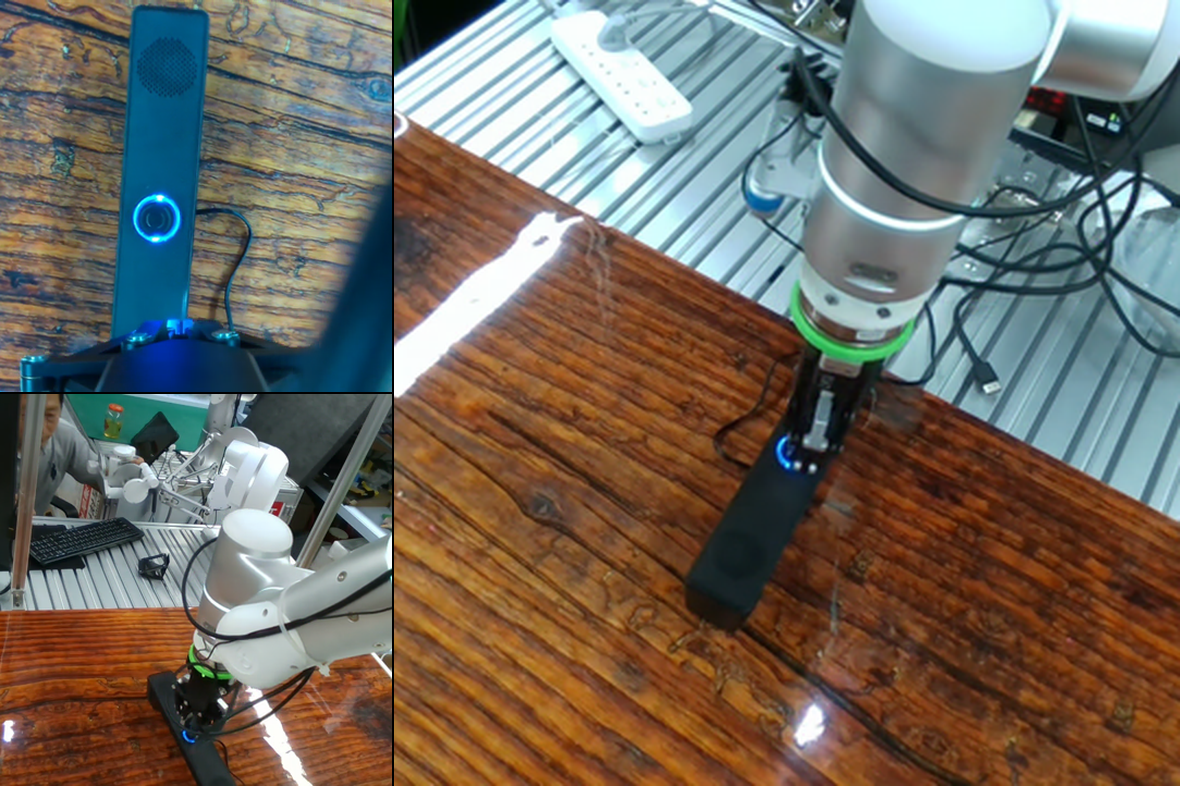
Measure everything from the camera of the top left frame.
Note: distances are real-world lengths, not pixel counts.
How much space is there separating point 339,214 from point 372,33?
159mm

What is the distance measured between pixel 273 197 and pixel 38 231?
20.6 cm

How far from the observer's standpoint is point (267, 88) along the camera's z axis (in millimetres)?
429

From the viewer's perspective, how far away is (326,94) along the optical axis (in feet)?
1.42

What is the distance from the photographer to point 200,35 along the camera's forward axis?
376 mm

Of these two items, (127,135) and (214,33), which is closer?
(127,135)

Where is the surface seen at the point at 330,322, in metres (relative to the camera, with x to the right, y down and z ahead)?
(0.122, 0.115, 0.448)

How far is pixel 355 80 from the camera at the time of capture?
17.14 inches

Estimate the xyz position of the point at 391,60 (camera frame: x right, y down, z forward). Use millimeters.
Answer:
(170, -118, 437)

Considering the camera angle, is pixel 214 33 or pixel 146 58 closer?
pixel 146 58

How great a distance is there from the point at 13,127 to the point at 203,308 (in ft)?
0.74

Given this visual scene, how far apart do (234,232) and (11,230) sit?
19.3 cm

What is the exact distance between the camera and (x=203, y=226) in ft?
1.42

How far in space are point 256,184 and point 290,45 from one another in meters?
0.12

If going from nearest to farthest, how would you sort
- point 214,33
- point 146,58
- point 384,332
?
1. point 146,58
2. point 214,33
3. point 384,332

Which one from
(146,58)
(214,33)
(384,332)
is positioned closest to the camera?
(146,58)

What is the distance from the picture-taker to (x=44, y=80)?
412 millimetres

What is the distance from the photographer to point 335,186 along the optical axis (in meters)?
0.44

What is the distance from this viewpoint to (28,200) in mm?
417

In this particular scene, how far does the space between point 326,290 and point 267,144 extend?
14.2 cm

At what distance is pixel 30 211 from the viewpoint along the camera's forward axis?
0.42m

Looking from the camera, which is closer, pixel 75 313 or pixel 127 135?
pixel 127 135

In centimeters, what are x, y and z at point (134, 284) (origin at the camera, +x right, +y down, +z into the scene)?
(-4.9, 7.0, 38.7)
